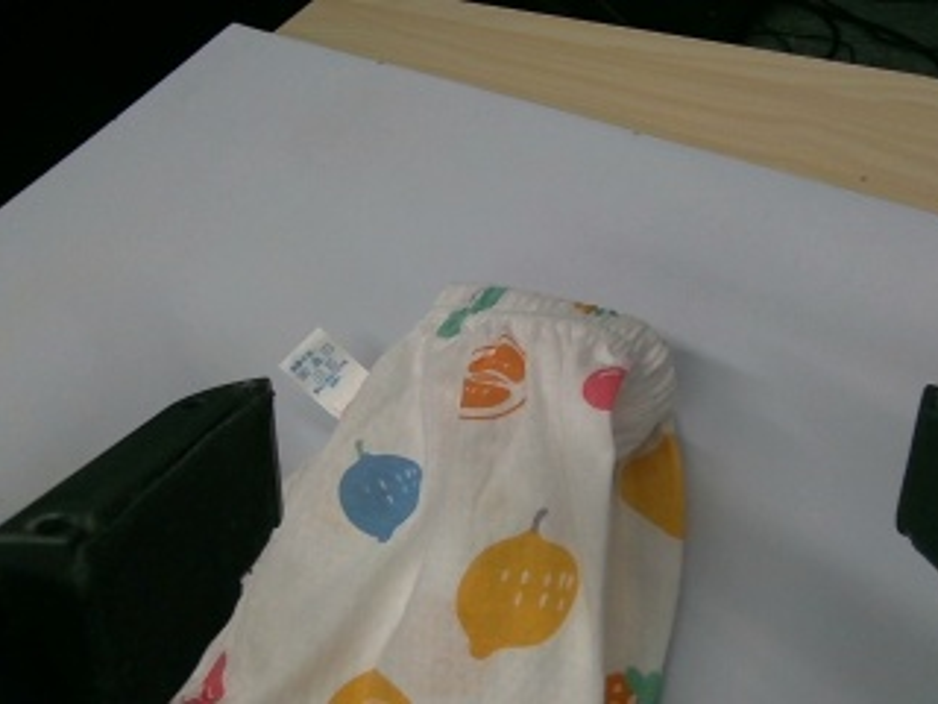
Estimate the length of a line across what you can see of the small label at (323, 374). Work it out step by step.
Actual span ≈ 2.1 cm
Opposite edges: (308, 392), (345, 351)
Span in pixels = sqrt((345 - 308)^2 + (392 - 351)^2) = 55 px
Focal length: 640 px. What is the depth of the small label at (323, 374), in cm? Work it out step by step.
Distance = focal length * actual span / span in pixels = 640 * 2.1 / 55 = 24.4 cm
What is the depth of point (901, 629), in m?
0.157
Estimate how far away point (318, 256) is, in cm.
31.5
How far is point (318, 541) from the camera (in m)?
0.196
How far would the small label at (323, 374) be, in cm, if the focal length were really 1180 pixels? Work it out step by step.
Distance = focal length * actual span / span in pixels = 1180 * 2.1 / 55 = 45.1 cm
